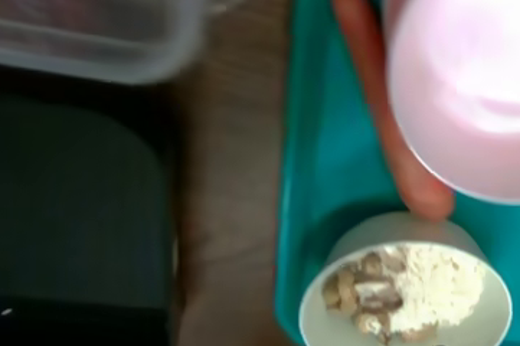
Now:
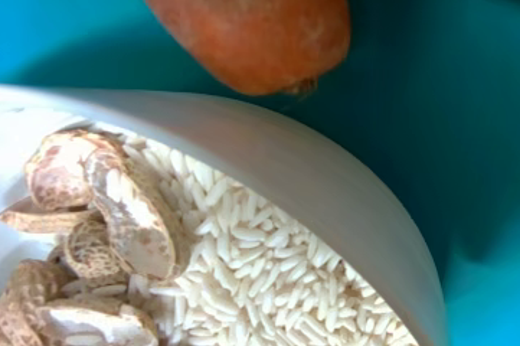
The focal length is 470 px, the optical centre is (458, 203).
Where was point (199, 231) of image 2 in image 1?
[406, 253]
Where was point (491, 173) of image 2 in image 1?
[497, 219]
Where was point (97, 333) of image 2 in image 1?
[372, 291]
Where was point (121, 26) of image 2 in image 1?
[373, 190]
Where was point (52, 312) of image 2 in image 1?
[356, 286]
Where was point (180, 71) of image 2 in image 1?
[391, 201]
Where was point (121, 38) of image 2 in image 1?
[372, 193]
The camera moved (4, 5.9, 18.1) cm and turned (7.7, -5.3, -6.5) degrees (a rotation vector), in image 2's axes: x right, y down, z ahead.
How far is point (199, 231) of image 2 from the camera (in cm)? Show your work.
Match in image 1: (406, 253)
Lens distortion: small
With the camera's turn undone = (406, 253) rotated by (-7.7, 5.3, 6.5) degrees = (440, 314)
Parallax in x = 440 - 199 = 241 px
Pixels from centre = 440 - 458 = -18 px
Depth = (focal length * move right - pixels from centre * move ahead) / parallax = (470 * 4 - (-18) * 18.1) / 241 = (1880 - (-325.8)) / 241 = 2205.8 / 241 = 9.2 cm
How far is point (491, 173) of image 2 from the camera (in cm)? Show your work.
Match in image 1: (497, 219)
Lens distortion: small
With the camera's turn undone = (497, 219) rotated by (-7.7, 5.3, 6.5) degrees = (536, 290)
Parallax in y = 290 - 173 = 117 px
Pixels from centre = 290 - 203 = 87 px
Depth = (focal length * move down - pixels from centre * move ahead) / parallax = (470 * 5.9 - 87 * 18.1) / 117 = (2773 - 1574.7) / 117 = 1198.3 / 117 = 10.2 cm
